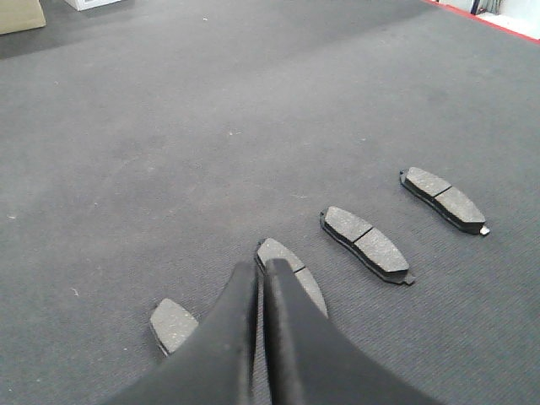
Not the pixel distance, the real one: how far is the surface at column 125, row 16 from the surface at column 174, row 151? Answer in m. No need to be exact. Just the number.
Answer: 0.51
Length of the straight line joining the surface at column 24, row 169 and the surface at column 469, row 60? Answer in m. No need to be exact. Just the number.
Answer: 0.71
For this image, determine the depth of the surface at column 174, row 151. Answer in m. No need to be exact. Just the number.
Answer: 0.54
Now find how far the surface at column 272, row 81 is from the surface at column 204, row 76. Answer in m. No need to be exact. Just the number.
Answer: 0.11
Need the closer of the surface at column 24, row 169 and the surface at column 310, row 314 to the camera.
Answer: surface at column 310, row 314
